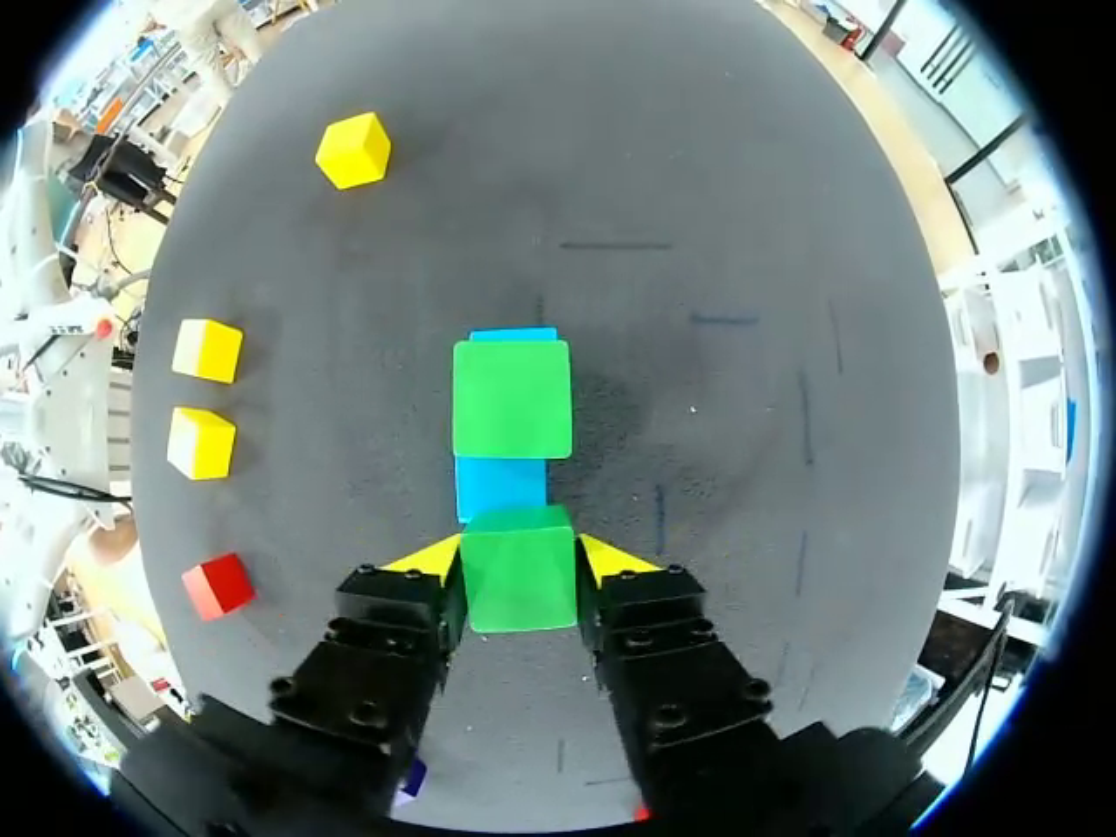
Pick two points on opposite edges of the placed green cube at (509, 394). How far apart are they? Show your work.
Real size ≈ 3.0 cm
Edges: (452, 394), (571, 394)
Size in pixels = 571 - 452 = 119 px
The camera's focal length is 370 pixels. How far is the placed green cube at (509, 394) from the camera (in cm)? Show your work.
Depth = focal length * real size / size in pixels = 370 * 3.0 / 119 = 9.3 cm
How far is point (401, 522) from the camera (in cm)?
14.7
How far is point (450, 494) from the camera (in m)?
0.148
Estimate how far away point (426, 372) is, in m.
0.153
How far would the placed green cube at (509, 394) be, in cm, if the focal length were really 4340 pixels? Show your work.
Depth = focal length * real size / size in pixels = 4340 * 3.0 / 119 = 109.4 cm
